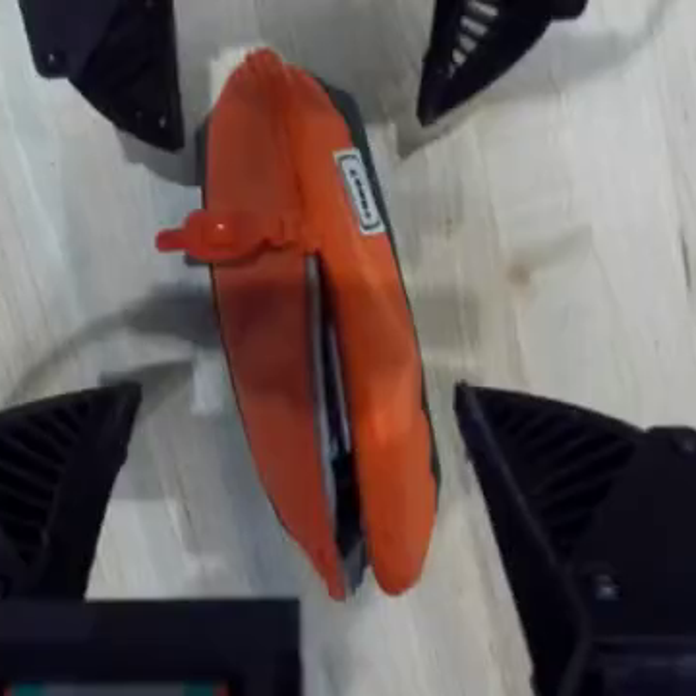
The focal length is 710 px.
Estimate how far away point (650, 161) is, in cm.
34.8
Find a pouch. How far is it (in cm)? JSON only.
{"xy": [312, 348], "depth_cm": 25.3}
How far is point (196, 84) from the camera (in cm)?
33.3
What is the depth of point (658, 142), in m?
0.347
